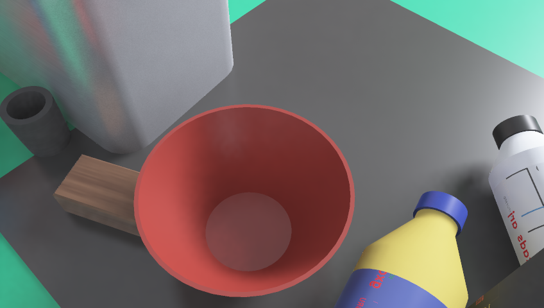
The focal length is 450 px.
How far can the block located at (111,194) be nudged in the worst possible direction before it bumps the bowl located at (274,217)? 19 mm.
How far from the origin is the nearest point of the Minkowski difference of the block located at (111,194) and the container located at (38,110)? 33 mm.
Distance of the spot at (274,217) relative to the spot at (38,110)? 200 mm.
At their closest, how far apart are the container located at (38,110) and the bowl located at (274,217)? 101 mm.
